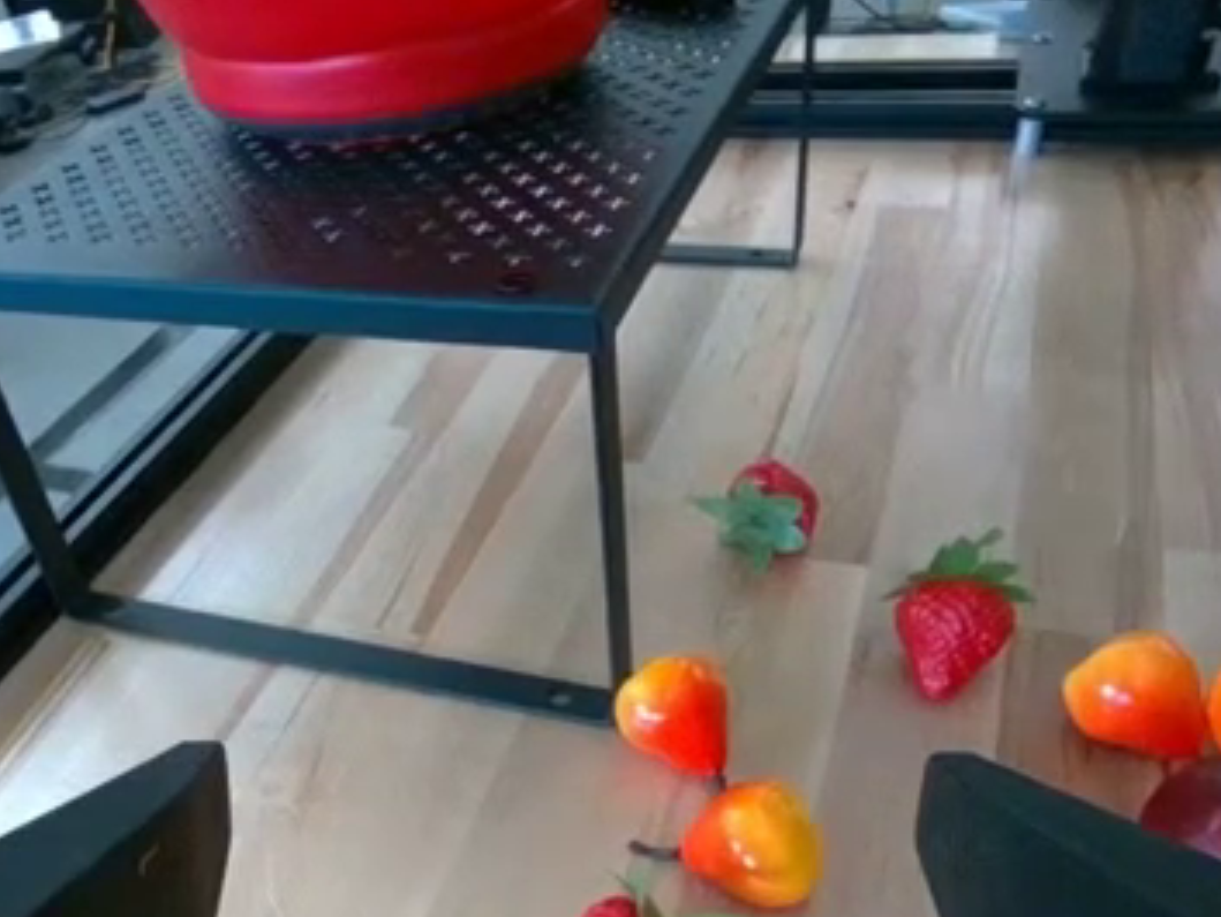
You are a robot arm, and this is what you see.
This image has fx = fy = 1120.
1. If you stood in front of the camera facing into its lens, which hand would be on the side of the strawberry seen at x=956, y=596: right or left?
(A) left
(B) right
(A) left
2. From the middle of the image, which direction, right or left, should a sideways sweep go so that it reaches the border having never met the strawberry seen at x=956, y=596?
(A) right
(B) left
(B) left
